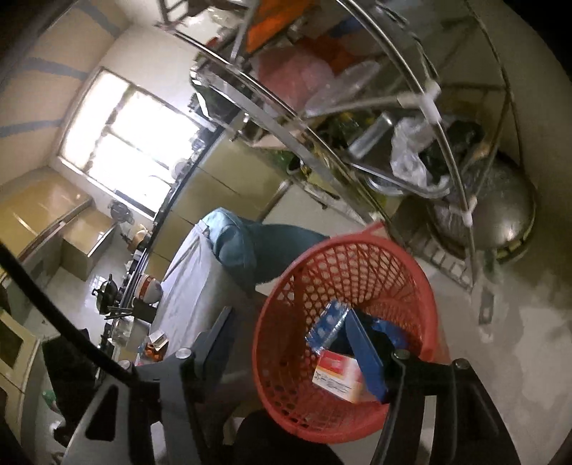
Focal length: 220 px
[INFO] more remote of pixel (334, 283) and pixel (158, 102): Pixel (158, 102).
[INFO] pixel (222, 399) or pixel (180, 86) farther away: Pixel (180, 86).
[INFO] dist pixel (158, 102) to pixel (334, 283): 2.414 m.
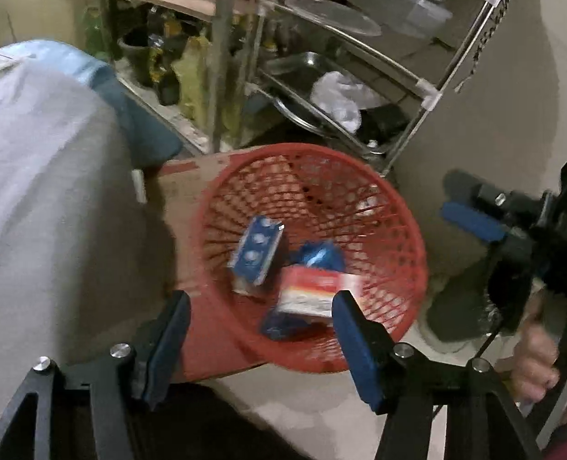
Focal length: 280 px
[INFO] more remote of pixel (280, 404) and pixel (227, 326): Pixel (280, 404).
[INFO] pixel (356, 153) or pixel (168, 323) farther away: Pixel (356, 153).
[INFO] dist pixel (227, 326) to pixel (356, 153): 0.372 m.
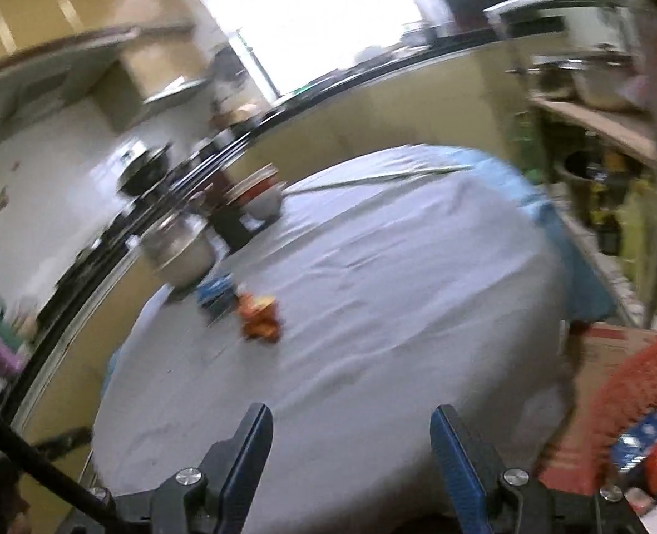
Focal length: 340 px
[INFO] more remote of pixel (134, 508) and pixel (294, 159): Pixel (294, 159).
[INFO] pixel (210, 473) or pixel (467, 400) farther away: Pixel (467, 400).
[INFO] dist pixel (600, 123) to pixel (467, 400): 0.659 m.
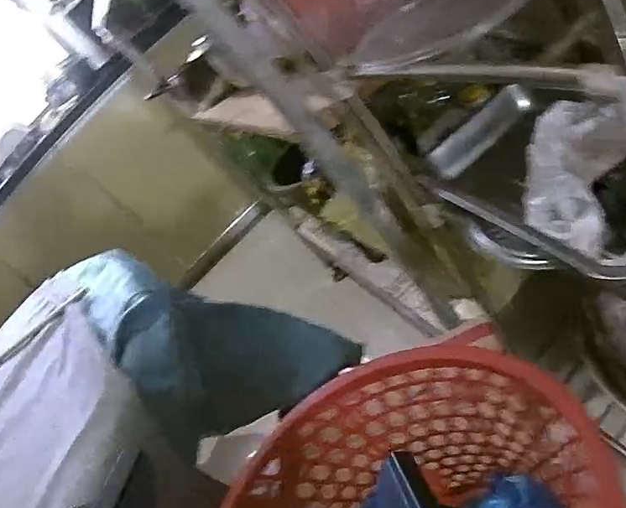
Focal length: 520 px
[INFO] more remote of pixel (37, 427) and pixel (289, 331): Pixel (289, 331).
[INFO] pixel (612, 503) or pixel (493, 479) farther away: Pixel (493, 479).
[INFO] dist pixel (612, 503) to pixel (176, 192): 1.709 m.
